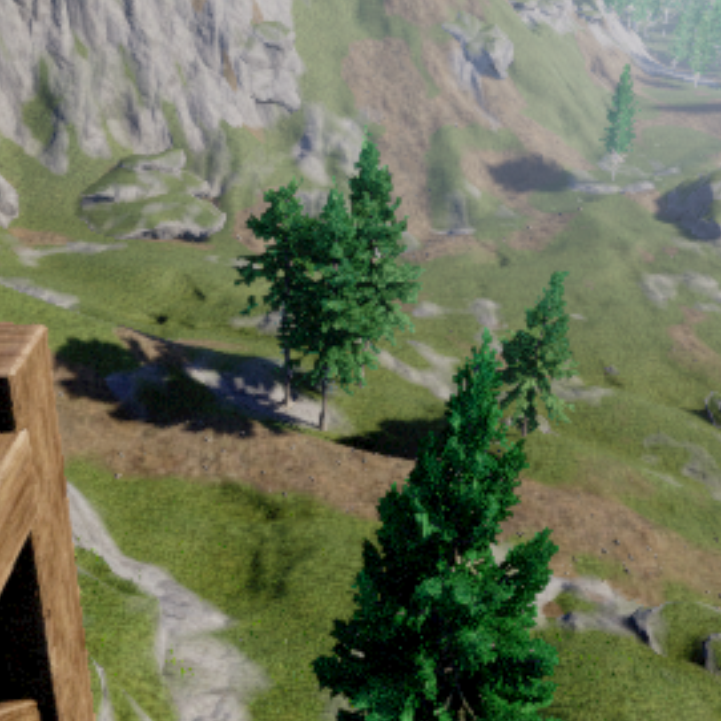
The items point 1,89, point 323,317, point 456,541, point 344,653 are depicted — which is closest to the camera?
point 456,541

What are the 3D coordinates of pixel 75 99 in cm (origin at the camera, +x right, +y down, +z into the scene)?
(-2489, -2302, 7346)

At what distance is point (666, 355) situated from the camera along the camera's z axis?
6391 centimetres

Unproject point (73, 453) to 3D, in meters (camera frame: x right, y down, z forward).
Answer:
(-12.31, 3.53, 39.97)

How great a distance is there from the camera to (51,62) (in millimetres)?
72872

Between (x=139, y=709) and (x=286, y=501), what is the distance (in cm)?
1737

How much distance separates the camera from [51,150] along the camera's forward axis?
7233 centimetres

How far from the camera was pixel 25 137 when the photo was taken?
72.2 m

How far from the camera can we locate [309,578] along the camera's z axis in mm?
35143

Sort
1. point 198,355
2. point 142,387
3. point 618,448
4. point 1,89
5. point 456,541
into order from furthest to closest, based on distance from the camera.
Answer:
point 1,89 → point 618,448 → point 198,355 → point 142,387 → point 456,541

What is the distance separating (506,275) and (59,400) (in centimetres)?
4240

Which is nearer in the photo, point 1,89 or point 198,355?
point 198,355

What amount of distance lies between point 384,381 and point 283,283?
14073 millimetres

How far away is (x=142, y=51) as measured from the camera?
250ft

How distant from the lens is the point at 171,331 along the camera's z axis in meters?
54.3

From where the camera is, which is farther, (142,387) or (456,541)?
(142,387)

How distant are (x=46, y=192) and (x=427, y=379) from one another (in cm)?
3682

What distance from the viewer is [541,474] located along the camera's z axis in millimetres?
45604

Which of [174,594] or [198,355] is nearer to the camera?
[174,594]

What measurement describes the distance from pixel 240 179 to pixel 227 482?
43.8 metres

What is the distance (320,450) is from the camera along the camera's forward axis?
4289 centimetres

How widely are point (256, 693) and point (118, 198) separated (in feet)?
173

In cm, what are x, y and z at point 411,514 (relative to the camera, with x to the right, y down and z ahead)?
(91, 242, 1528)
